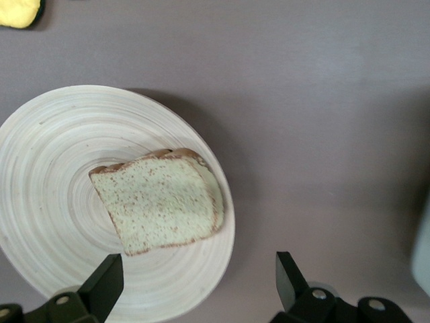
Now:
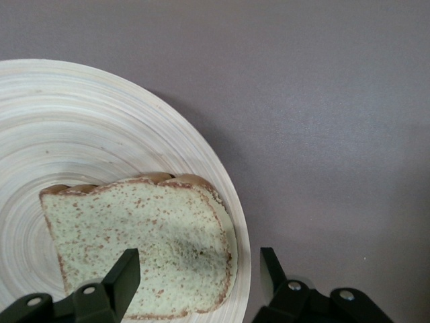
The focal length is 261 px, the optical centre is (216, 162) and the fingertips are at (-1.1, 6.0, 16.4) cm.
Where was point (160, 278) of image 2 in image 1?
[173, 219]
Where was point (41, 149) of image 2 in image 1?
[83, 144]
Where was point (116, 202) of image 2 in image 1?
[136, 173]
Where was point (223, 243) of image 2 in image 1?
[207, 192]
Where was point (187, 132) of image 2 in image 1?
[174, 120]
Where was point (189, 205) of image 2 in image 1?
[182, 169]
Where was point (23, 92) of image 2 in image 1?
[64, 109]
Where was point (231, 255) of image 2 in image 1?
[215, 199]
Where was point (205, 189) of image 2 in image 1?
[191, 157]
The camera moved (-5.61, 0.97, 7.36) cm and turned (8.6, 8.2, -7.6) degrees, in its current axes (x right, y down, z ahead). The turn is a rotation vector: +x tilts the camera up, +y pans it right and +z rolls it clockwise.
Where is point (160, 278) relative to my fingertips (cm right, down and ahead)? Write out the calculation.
Match in image 1: (173, 219)
Lens distortion: small
Without the rotation = (173, 219) rotated by (-8.6, -8.2, 7.6) degrees = (120, 255)
Disparity in x = 120 - 160 = -40 px
Pixels from centre = 120 - 216 = -96 px
Depth = (focal length * move right - pixels from centre * move ahead) / disparity = (261 * (-5.61) - (-96) * 7.36) / (-40) = (-1464.21 - (-706.56)) / (-40) = -757.65 / (-40) = 18.9 cm
Right of the camera = (x - centre x) * depth / focal length = (160 - 216) * 18.9 / 261 = -4.1 cm
Down from the camera = (y - centre y) * depth / focal length = (278 - 162) * 18.9 / 261 = 8.4 cm
From the fingertips = (right, down, depth) - fingertips = (-4.1, 8.4, 18.9) - (-1.1, 6.0, 16.4) = (-3.0, 2.4, 2.5) cm
Between the fingers? no
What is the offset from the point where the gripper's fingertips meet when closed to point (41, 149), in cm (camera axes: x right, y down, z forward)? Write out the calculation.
Match in image 1: (83, 144)
Lens distortion: small
Without the rotation = (83, 144) rotated by (-8.6, -8.2, 7.6) degrees = (34, 162)
Disparity in y = 162 - 149 = 13 px
Pixels from centre = 162 - 162 = 0 px
Depth = (focal length * move down - pixels from centre * move ahead) / disparity = (261 * 0.97 - 0 * 7.36) / 13 = (253.17 - 0) / 13 = 253.17 / 13 = 19.5 cm
Right of the camera ≈ -13.3 cm
Down from the camera ≈ -1.0 cm
From the fingertips = (right, down, depth) - fingertips = (-13.3, -1.0, 19.5) - (-1.1, 6.0, 16.4) = (-12.2, -7.0, 3.1) cm
Between the fingers? no
